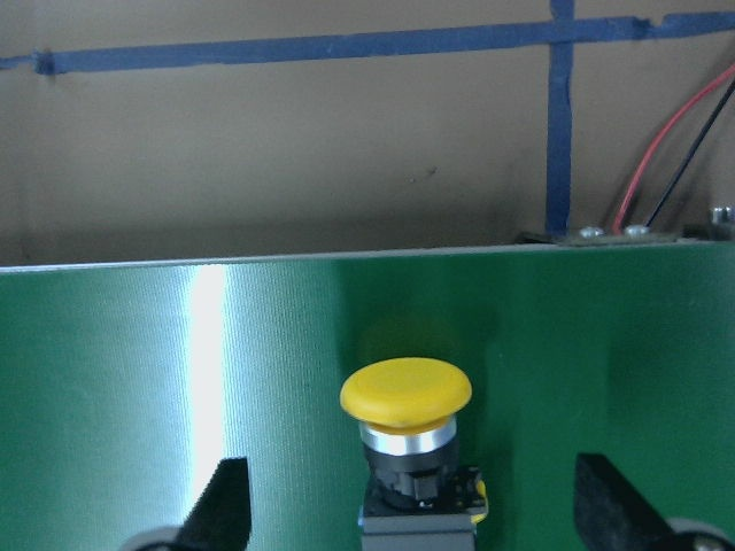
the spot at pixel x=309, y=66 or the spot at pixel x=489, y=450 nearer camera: spot at pixel x=489, y=450
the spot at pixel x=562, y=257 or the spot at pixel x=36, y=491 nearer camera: spot at pixel x=562, y=257
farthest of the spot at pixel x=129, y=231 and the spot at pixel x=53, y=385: spot at pixel x=129, y=231
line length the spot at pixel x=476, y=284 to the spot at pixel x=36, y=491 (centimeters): 18.2
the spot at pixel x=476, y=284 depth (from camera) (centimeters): 17.6
